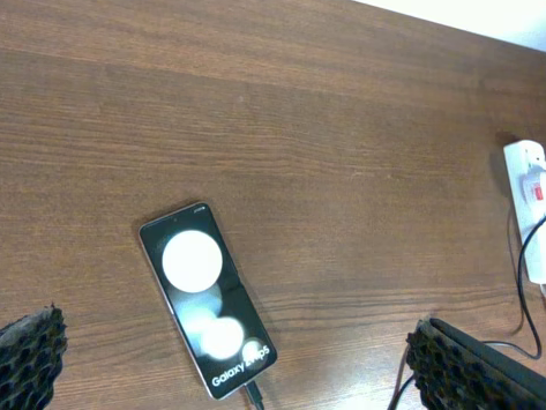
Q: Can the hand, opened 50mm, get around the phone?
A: No
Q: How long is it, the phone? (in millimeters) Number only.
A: 165
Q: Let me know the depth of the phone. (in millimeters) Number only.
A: 334
